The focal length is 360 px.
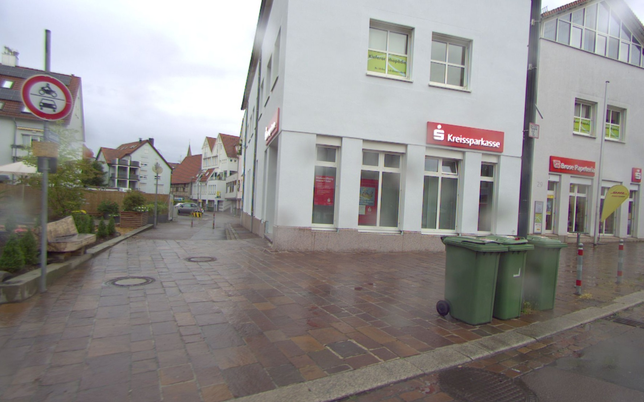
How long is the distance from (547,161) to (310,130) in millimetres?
11891

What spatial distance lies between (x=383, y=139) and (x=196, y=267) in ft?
21.5

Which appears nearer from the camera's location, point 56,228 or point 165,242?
point 56,228

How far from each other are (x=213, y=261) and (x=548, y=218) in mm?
15515

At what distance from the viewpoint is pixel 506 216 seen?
39.9 feet

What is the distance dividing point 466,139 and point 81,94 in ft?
34.0

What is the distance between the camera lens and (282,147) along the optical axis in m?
10.1

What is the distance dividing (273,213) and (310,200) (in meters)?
1.12

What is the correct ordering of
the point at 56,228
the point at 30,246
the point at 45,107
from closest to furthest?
the point at 45,107 < the point at 30,246 < the point at 56,228

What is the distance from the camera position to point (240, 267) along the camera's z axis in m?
7.42

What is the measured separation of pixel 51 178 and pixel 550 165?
2006 cm

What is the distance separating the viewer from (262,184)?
1405cm

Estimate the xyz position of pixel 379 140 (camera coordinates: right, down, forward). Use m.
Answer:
(1.75, -1.78, 10.97)

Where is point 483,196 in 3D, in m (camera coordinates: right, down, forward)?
(5.55, -0.14, 12.33)

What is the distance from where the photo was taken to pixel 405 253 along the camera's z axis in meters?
11.1

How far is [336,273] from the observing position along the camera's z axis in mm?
10497

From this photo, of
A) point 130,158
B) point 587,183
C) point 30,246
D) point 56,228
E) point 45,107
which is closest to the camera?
point 45,107

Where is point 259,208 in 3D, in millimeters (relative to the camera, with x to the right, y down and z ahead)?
(-2481, 283, 14073)

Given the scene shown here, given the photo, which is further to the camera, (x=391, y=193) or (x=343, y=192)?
(x=391, y=193)

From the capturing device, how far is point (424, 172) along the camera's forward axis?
38.0 ft

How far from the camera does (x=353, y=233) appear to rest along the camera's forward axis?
35.1 feet

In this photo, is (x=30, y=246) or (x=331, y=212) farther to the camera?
(x=331, y=212)

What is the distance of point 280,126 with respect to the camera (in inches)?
396
